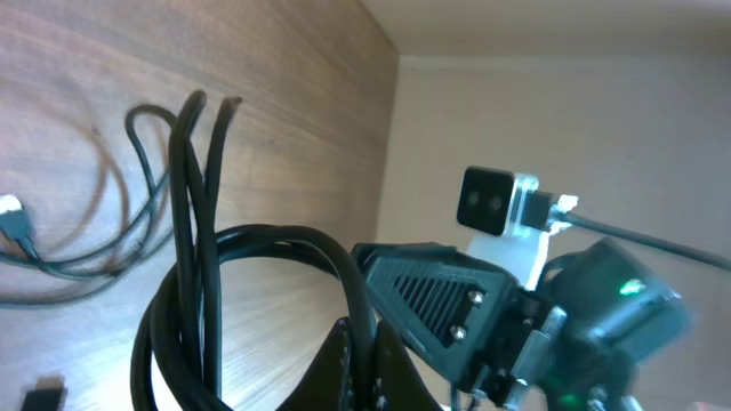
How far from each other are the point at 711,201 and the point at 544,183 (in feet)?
0.905

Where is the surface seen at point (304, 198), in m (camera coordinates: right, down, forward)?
(-0.095, -0.013, 0.573)

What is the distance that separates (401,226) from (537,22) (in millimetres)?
484

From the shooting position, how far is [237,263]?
0.453 m

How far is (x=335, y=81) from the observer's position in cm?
60.4

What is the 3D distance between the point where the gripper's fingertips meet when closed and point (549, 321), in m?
0.145

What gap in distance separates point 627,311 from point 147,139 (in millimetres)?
383

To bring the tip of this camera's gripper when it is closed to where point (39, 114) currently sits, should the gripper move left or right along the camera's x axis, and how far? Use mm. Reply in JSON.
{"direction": "left", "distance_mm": 220}

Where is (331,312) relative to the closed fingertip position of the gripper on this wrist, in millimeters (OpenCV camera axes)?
(-67, 173, 631)

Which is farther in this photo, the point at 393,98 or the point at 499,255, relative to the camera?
the point at 393,98

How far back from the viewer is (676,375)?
26.35 inches

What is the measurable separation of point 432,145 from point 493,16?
0.960 feet

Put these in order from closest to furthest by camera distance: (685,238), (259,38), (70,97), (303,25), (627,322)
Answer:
1. (627,322)
2. (70,97)
3. (259,38)
4. (303,25)
5. (685,238)

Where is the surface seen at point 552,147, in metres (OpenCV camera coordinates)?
(0.379, -0.120, 0.751)

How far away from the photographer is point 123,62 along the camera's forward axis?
0.292 m

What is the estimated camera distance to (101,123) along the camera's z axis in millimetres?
284

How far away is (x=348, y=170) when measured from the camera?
700 millimetres

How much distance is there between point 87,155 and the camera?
278 mm

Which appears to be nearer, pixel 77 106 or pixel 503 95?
pixel 77 106

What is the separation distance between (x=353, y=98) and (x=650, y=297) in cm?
55.3

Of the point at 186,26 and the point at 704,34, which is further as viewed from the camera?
the point at 704,34

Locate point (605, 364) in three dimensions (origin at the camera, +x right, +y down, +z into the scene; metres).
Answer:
(0.141, 0.093, 0.216)

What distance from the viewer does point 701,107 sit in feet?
2.163

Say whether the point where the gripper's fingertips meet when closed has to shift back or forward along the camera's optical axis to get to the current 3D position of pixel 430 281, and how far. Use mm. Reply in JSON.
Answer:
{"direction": "forward", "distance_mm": 87}

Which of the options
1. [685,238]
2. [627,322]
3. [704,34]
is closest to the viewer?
[627,322]

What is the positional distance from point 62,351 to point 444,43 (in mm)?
761

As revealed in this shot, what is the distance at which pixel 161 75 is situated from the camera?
1.062 ft
